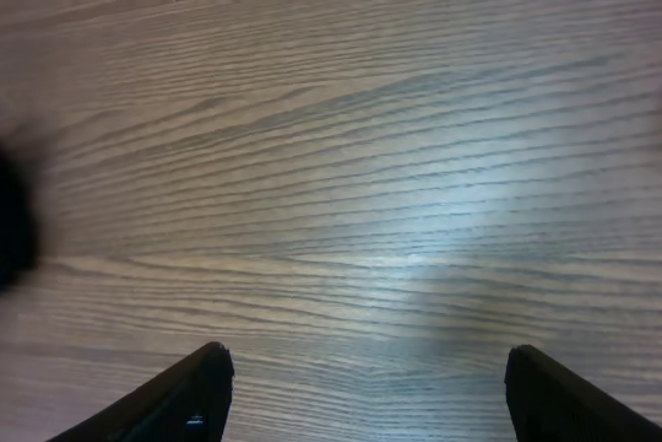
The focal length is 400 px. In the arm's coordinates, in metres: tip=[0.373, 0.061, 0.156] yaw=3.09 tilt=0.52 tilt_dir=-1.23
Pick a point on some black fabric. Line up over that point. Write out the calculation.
Black fabric: pixel (7, 231)
Going straight down, the gripper lands at: (424, 286)
Gap right in the image: about -0.348 m
Gap up in the image: about 0.034 m
Image right, in the arm's axes = (cos(yaw), sin(yaw)) = (cos(3.09), sin(3.09)) = (-0.999, 0.052)
Image up, in the arm's axes = (-sin(yaw), cos(yaw)) = (-0.052, -0.999)
Move = gap right * image right + gap up * image up = -0.348 * (-0.999, 0.052) + 0.034 * (-0.052, -0.999) = (0.346, -0.052) m
Target = tip + move = (0.373, 0.061) + (0.346, -0.052) = (0.719, 0.009) m
Distance to move = sqrt(0.346^2 + (-0.052)^2) = 0.350 m
Lined up to begin with (within 0.02 m)? 0.350 >= 0.02, so no
